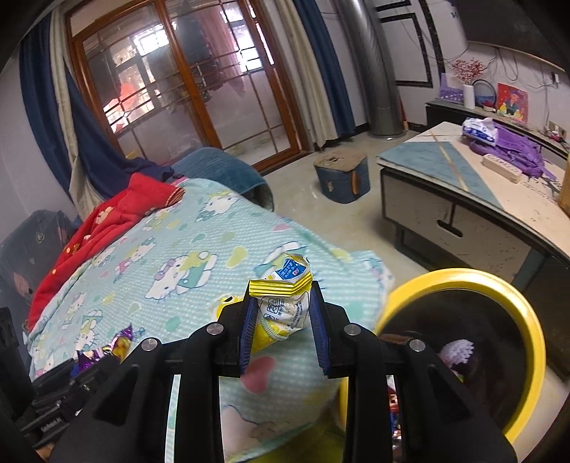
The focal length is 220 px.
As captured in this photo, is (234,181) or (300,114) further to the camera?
(300,114)

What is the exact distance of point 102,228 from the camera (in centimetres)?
48.9

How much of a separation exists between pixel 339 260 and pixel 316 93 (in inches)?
74.17

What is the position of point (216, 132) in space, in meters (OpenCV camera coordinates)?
(-0.586, -0.892, 1.714)

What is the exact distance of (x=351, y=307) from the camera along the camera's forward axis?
7.38 inches

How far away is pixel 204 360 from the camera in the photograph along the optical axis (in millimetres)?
60

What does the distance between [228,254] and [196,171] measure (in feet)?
2.973

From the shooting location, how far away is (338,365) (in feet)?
0.208

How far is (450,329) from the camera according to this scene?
0.818 ft

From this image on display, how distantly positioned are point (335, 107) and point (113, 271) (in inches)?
80.57

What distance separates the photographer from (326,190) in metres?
1.314

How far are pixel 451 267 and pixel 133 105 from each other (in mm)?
2252

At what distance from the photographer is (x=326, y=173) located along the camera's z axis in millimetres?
1213

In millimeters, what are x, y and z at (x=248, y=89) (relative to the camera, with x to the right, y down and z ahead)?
(-317, -1303, 1654)

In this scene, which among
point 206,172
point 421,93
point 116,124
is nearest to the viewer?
point 206,172

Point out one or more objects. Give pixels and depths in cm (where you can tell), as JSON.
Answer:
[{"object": "low coffee table", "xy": [474, 199]}, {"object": "small blue stool", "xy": [342, 178], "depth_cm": 116.0}, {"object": "purple bag", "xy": [513, 146]}]

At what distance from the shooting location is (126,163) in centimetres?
122.1

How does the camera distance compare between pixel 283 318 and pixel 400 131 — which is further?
pixel 400 131
